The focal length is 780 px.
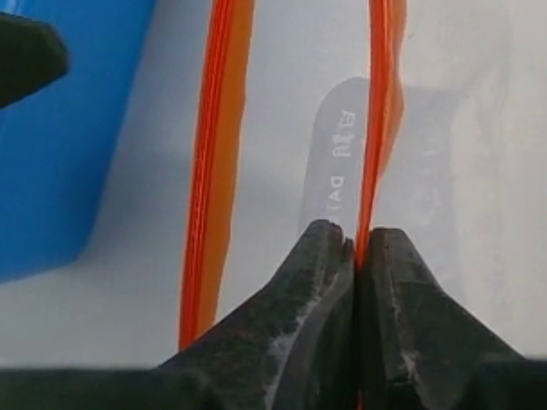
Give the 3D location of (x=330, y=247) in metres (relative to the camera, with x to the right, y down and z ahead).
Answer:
(0.010, 0.007, 0.133)

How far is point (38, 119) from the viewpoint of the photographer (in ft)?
1.169

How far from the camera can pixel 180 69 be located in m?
0.427

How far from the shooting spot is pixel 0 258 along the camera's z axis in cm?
36.4

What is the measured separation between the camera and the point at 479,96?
36.0cm

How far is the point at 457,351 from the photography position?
0.088 meters

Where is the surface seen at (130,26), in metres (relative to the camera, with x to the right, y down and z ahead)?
(-0.072, -0.093, 0.407)

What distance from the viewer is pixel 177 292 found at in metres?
0.420

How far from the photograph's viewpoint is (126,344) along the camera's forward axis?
16.97 inches

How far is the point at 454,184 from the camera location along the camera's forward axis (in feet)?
1.191

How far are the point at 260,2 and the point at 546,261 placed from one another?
0.200 meters

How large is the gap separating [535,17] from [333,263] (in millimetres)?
272

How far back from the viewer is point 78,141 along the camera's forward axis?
0.395 metres

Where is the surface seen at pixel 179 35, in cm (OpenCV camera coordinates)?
(-5.0, -9.4, 42.9)

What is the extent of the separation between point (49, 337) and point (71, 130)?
5.12 inches

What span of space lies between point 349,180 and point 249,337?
0.969 feet
